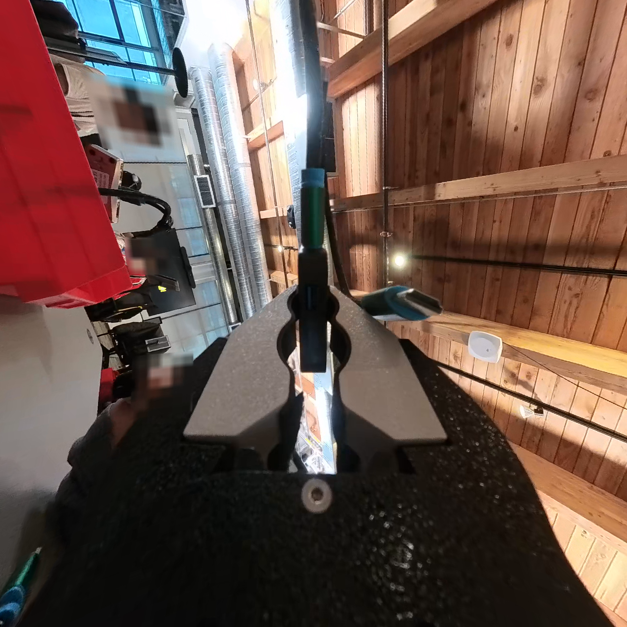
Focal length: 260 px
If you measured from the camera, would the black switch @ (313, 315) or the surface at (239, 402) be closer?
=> the surface at (239, 402)
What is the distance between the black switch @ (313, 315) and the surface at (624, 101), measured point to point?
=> ~262.8 cm
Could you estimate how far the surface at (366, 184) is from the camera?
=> ~319.2 cm
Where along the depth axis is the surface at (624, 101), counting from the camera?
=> ~154.1 cm
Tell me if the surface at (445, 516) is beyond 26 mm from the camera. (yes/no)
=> yes
